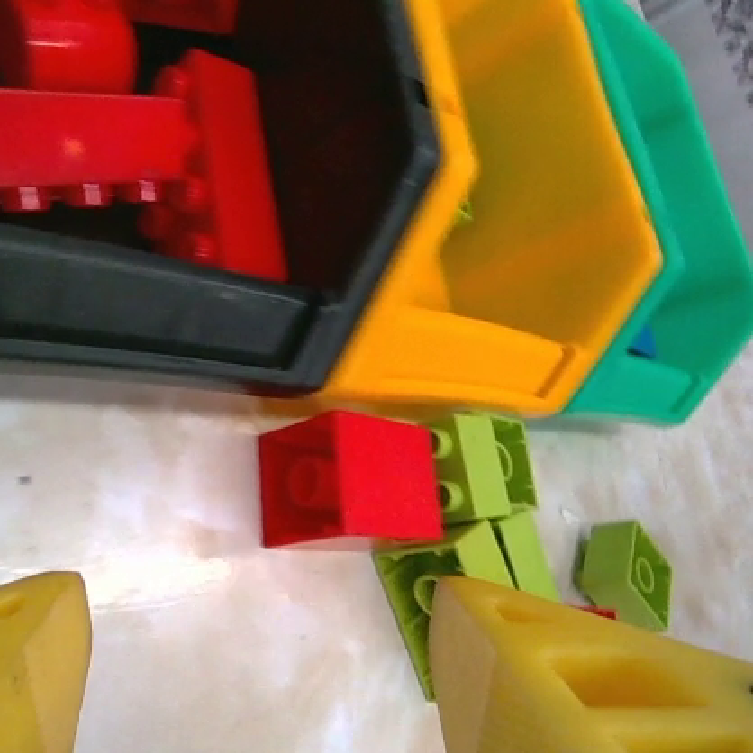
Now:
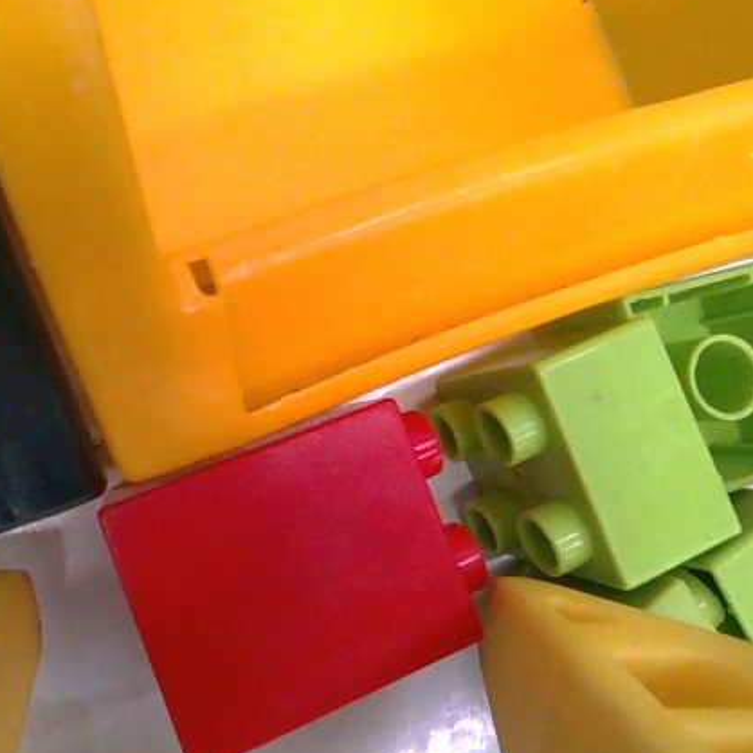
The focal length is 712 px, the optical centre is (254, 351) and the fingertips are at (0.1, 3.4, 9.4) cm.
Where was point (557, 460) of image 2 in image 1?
[455, 461]
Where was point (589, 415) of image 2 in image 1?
[471, 445]
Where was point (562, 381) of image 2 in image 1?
[463, 426]
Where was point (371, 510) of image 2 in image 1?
[417, 454]
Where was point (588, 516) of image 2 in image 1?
[465, 486]
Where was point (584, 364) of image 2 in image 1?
[470, 423]
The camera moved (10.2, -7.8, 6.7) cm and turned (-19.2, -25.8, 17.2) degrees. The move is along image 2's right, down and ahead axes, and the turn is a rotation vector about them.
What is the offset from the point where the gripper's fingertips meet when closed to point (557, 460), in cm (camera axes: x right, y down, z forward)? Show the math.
Same point in image 1: (455, 461)
Lens distortion: small
Without the rotation = (455, 461) rotated by (19.2, 25.8, -17.2) degrees = (886, 70)
Shift in y = 70 - 460 = -390 px
Pixels from centre = 70 - 351 = -281 px
Depth = (focal length * move down - pixels from centre * move ahead) / shift = (712 * (-7.8) - (-281) * 6.7) / (-390) = (-5553.6 - (-1882.7)) / (-390) = -3670.9 / (-390) = 9.4 cm
Right of the camera = (x - centre x) * depth / focal length = (557 - 254) * 9.4 / 712 = 4.0 cm
Down from the camera = (y - centre y) * depth / focal length = (460 - 351) * 9.4 / 712 = 1.4 cm
From the fingertips = (right, down, depth) - fingertips = (4.0, 1.4, 9.4) - (0.1, 3.4, 9.4) = (3.9, -2.0, 0.0) cm
If I closed now, would that point be between the fingertips? maybe
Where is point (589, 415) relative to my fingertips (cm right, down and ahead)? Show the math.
Same point in image 1: (471, 445)
Lens distortion: small
Without the rotation = (471, 445) rotated by (19.2, 25.8, -17.2) degrees = (911, 40)
Shift in y = 40 - 415 = -375 px
Pixels from centre = 40 - 351 = -311 px
Depth = (focal length * move down - pixels from centre * move ahead) / shift = (712 * (-7.8) - (-311) * 6.7) / (-375) = (-5553.6 - (-2083.7)) / (-375) = -3469.9 / (-375) = 9.3 cm
Right of the camera = (x - centre x) * depth / focal length = (589 - 254) * 9.3 / 712 = 4.4 cm
Down from the camera = (y - centre y) * depth / focal length = (415 - 351) * 9.3 / 712 = 0.8 cm
From the fingertips = (right, down, depth) - fingertips = (4.4, 0.8, 9.3) - (0.1, 3.4, 9.4) = (4.3, -2.6, -0.1) cm
If I closed now, would that point be between the fingertips? no
